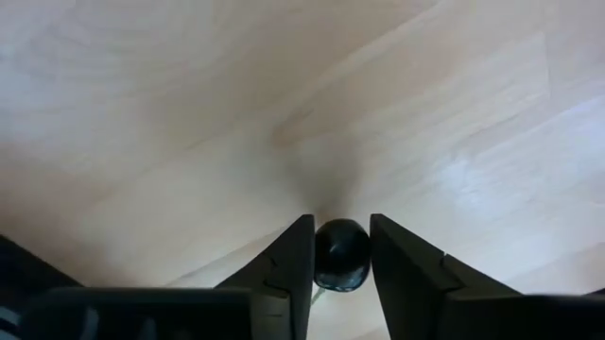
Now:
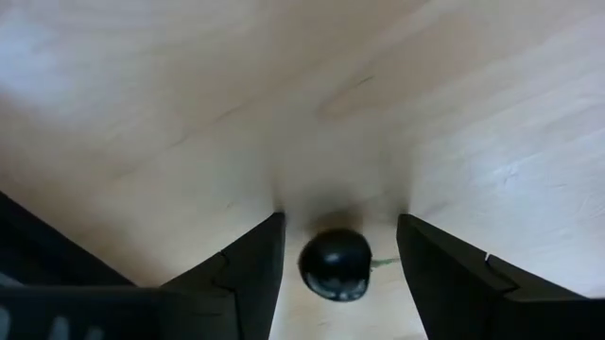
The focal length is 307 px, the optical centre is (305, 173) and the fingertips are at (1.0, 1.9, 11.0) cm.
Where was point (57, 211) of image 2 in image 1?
[38, 236]
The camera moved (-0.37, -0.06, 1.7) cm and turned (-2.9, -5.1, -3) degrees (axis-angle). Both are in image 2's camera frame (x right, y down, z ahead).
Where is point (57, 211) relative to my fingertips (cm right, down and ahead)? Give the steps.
Match in image 1: (38, 236)
Lens distortion: small
Without the rotation = (38, 236) rotated by (2.9, 5.1, 3) degrees = (82, 204)
Disparity in x = 82 − 57 = 25 px
Pixels from centre = 82 − 305 = -223 px
Depth = (focal length × move right − pixels from centre × move ahead) ÷ disparity = (307 × (-0.37) − (-223) × 1.7) ÷ 25 = (-113.59 − (-379.1)) ÷ 25 = 265.51 ÷ 25 = 10.6 cm
Right of the camera = (x − centre x) × depth ÷ focal length = (57 − 305) × 10.6 ÷ 307 = -8.6 cm
Down from the camera = (y − centre y) × depth ÷ focal length = (211 − 173) × 10.6 ÷ 307 = 1.3 cm
Offset = (right, down, depth) − fingertips = (-8.6, 1.3, 10.6) − (1.0, 1.9, 11.0) = (-9.6, -0.6, -0.4) cm
If I closed now, would that point be between the fingertips? no
